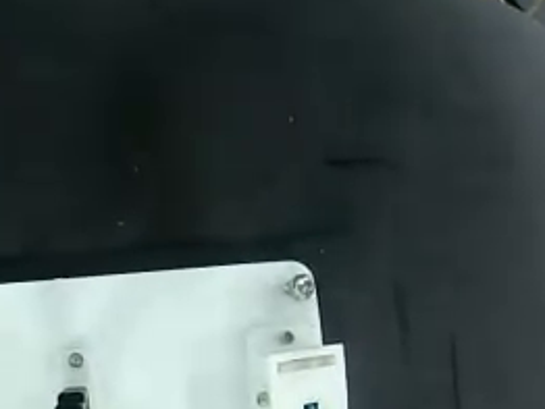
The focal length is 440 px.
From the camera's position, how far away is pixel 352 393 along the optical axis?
167mm

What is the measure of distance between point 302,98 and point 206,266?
9.5 centimetres

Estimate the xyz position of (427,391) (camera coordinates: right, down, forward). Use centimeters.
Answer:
(7.6, 7.8, 18.0)

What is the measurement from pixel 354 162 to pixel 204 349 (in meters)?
0.109

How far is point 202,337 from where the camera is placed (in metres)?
0.150

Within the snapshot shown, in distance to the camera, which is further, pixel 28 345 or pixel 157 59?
pixel 157 59

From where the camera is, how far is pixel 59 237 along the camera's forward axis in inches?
5.78

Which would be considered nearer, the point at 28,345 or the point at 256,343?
the point at 28,345

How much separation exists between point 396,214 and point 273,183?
62 millimetres

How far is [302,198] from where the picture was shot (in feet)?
0.612

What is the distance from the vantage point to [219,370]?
0.148 meters

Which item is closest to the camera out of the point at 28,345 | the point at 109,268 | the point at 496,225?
the point at 28,345

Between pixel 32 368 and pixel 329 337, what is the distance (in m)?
0.114

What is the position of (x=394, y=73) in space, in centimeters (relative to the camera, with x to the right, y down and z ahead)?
(7.2, -7.4, 23.6)

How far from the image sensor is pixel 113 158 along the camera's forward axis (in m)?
0.164

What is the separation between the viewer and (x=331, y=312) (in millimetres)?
174

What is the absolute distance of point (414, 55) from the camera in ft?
0.823

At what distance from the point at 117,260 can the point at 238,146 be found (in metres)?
0.070

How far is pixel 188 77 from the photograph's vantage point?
0.189 metres

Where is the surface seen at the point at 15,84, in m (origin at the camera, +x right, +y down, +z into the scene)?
(-0.104, -0.057, 0.162)

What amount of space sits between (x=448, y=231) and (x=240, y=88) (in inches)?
4.76

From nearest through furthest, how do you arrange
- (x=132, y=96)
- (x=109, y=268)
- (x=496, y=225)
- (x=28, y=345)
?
(x=28, y=345) → (x=109, y=268) → (x=132, y=96) → (x=496, y=225)

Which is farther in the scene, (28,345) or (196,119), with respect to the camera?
(196,119)
